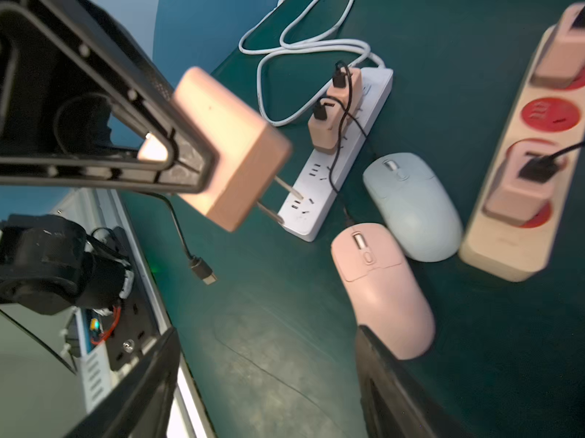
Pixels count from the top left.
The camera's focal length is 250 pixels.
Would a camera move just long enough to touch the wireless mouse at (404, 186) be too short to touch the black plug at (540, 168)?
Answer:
No
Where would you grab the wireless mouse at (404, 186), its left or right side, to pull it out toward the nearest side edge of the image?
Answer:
Right
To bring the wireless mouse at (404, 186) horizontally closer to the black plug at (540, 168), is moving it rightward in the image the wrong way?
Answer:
No
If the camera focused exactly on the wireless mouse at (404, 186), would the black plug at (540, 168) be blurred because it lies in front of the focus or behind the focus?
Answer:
In front of the focus
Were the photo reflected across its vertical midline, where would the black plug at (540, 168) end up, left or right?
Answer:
Left
